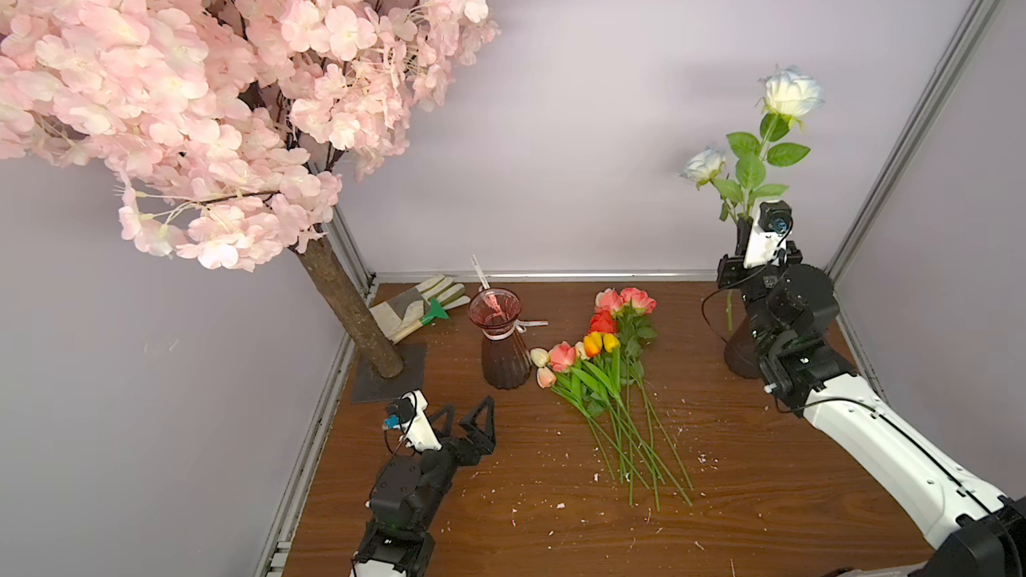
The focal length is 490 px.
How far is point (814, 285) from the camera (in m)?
0.546
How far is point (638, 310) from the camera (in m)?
1.122
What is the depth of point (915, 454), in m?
0.469
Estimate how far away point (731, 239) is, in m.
0.874
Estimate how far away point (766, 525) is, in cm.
85.2
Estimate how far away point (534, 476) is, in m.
0.909
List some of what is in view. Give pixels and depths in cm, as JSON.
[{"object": "dark pink vase with ribbon", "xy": [506, 362], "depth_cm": 96.5}, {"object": "orange yellow tulip", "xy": [597, 344], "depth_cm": 105.1}, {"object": "beige gardening gloves", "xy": [390, 315], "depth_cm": 116.8}, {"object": "small green garden tool", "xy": [436, 310], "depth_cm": 112.8}, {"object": "dark tree base plate", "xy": [369, 387], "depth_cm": 104.4}, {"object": "pink tulip", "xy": [563, 355], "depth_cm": 103.0}]
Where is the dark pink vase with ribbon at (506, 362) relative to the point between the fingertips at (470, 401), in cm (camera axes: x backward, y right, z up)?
-15.5, 3.9, 5.1
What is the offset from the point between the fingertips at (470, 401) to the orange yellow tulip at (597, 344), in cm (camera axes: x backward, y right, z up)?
-24.2, 22.1, 8.3
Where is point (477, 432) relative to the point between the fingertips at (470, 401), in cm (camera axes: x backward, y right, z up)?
9.1, 2.7, -2.9
